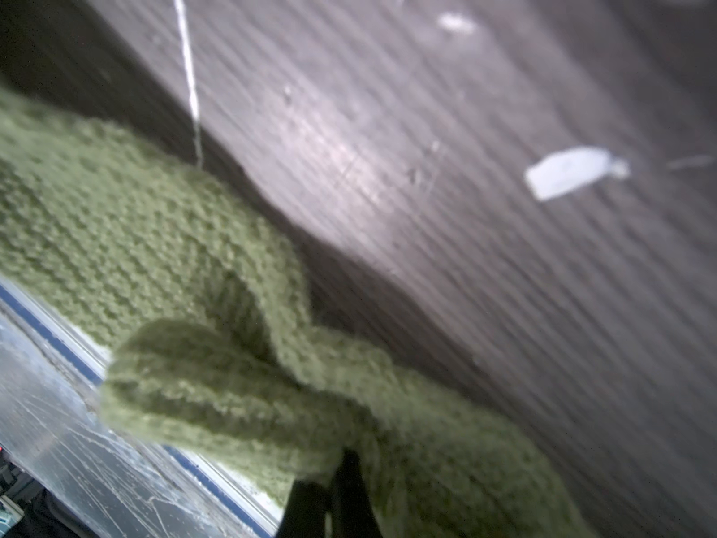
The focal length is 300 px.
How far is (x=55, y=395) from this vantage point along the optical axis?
6.74 inches

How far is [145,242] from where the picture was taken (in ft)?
0.217

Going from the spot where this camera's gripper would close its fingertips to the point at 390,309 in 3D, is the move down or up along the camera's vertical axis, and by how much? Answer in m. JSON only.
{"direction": "up", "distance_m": 0.043}

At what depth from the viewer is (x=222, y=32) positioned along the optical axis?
4.9 cm

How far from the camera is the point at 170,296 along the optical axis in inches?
2.85

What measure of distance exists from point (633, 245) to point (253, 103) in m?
0.063

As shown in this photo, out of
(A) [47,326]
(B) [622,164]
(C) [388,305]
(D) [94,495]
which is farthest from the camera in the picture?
(D) [94,495]

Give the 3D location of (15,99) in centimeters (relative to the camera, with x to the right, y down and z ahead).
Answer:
(-7.0, -3.2, 5.7)

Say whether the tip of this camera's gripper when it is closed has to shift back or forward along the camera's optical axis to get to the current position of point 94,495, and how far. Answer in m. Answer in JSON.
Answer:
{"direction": "forward", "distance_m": 0.134}

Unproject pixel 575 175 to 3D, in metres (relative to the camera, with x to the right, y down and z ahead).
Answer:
(0.030, -0.012, 0.044)

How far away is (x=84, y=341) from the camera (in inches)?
5.15

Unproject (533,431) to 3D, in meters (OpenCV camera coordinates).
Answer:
(0.036, 0.031, 0.065)

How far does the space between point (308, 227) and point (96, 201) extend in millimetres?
49

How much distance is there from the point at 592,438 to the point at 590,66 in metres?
0.060

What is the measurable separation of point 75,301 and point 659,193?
0.122 meters

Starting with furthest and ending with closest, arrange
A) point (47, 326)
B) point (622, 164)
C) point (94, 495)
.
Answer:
point (94, 495), point (47, 326), point (622, 164)

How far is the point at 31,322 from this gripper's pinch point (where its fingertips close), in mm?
166

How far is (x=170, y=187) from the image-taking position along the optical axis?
60 millimetres

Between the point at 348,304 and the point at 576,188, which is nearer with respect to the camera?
the point at 576,188

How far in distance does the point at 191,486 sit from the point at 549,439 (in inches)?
7.10

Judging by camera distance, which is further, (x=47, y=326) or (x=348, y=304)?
(x=47, y=326)

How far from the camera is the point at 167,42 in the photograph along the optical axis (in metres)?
0.052

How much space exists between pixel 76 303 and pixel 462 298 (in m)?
0.098

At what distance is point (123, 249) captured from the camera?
69 mm

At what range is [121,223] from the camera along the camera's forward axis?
0.066 m

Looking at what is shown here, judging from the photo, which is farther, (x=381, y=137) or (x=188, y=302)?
(x=188, y=302)

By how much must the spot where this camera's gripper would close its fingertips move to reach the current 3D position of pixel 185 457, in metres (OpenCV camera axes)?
(-0.082, 0.038, 0.052)
